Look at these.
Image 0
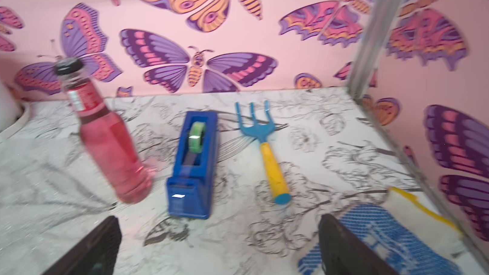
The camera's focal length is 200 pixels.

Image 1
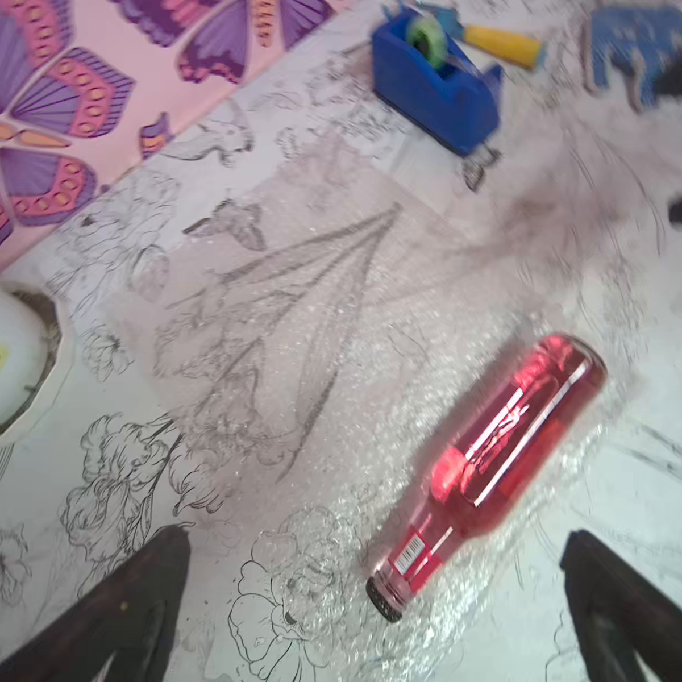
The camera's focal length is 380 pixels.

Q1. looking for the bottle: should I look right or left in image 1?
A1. right

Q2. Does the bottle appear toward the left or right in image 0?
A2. left

